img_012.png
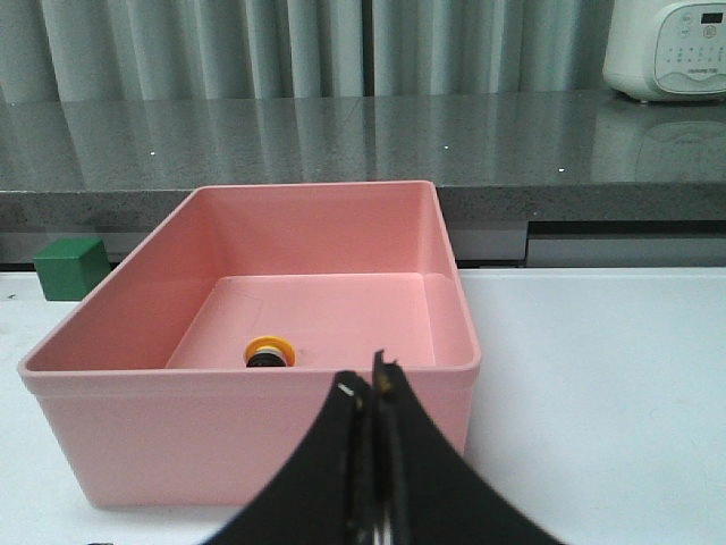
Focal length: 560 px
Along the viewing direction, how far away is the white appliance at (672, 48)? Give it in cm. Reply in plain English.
Roughly 85.4 centimeters.
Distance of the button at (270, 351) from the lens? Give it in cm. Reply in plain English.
41.2 centimeters.
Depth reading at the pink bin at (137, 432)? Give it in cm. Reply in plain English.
30.2 centimeters, roughly.
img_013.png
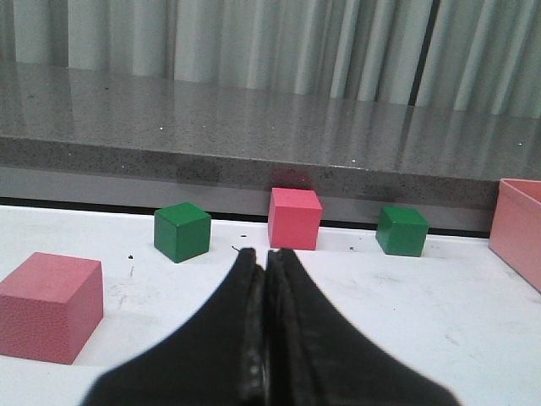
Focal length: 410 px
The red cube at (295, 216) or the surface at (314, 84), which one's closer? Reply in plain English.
The red cube at (295, 216) is closer.
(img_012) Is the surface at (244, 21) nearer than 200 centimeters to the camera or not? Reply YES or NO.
YES
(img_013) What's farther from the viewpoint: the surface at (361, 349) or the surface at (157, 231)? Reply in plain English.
The surface at (157, 231).
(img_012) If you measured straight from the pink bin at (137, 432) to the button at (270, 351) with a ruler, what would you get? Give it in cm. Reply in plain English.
It's about 12.4 centimeters.
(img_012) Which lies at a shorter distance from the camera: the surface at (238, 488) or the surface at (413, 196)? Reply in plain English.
The surface at (238, 488), it seems.
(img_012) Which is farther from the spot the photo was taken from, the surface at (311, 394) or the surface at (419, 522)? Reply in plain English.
I'd go with the surface at (311, 394).
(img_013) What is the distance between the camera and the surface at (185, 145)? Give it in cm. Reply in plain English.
Looks like 58.3 centimeters.
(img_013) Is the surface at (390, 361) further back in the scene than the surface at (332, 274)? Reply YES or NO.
NO
